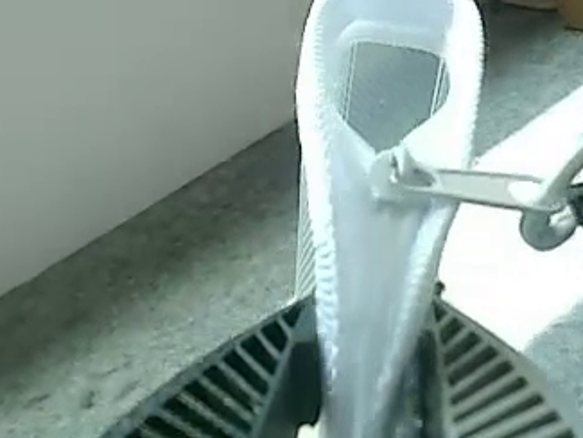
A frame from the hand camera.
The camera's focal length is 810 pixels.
[INFO] point x=142, y=288 distance from viewpoint: 20 in
[INFO] lens-to-point x=375, y=329 distance: 5 in
[INFO] more distant of point x=81, y=422 / point x=162, y=302: point x=162, y=302
[INFO] real distance point x=375, y=329 to point x=13, y=408: 14 in
[INFO] point x=13, y=408 compared to point x=372, y=173, nearer: point x=372, y=173
